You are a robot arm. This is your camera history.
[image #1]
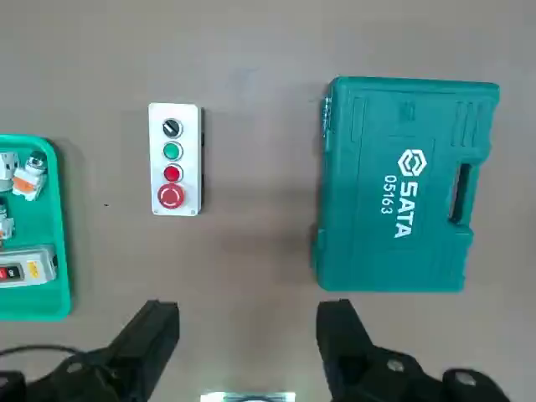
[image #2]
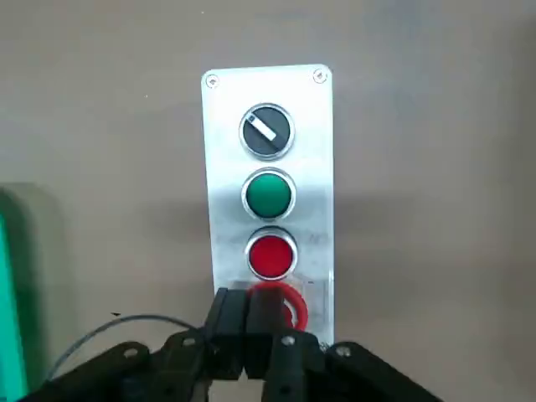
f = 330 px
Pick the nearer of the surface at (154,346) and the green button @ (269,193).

The nearer one is the green button @ (269,193).

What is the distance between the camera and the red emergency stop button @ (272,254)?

17.5 centimetres.

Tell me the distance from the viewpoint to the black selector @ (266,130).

Roughly 16.3 centimetres from the viewpoint.

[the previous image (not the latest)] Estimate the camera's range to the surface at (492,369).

The depth is 67.5 centimetres.

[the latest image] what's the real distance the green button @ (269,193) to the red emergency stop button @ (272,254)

About 3.3 centimetres, straight-line.

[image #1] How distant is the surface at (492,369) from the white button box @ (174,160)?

Estimated: 76.2 centimetres.

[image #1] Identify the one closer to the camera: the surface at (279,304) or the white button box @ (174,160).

Closer: the white button box @ (174,160)

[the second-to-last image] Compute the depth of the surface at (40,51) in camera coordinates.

I'd say 50.8 centimetres.

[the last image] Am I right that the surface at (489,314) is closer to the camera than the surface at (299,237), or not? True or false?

false

